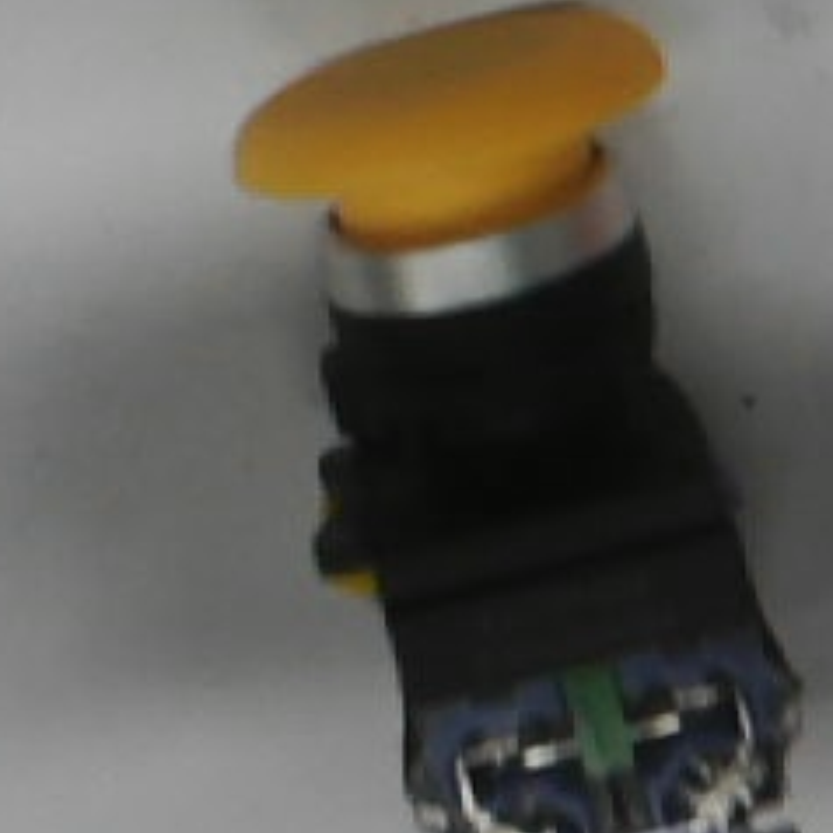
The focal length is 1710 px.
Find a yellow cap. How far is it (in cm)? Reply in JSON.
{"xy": [446, 134], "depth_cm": 13.3}
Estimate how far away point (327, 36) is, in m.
0.158
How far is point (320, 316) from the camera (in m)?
0.165
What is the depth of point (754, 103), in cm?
16.5
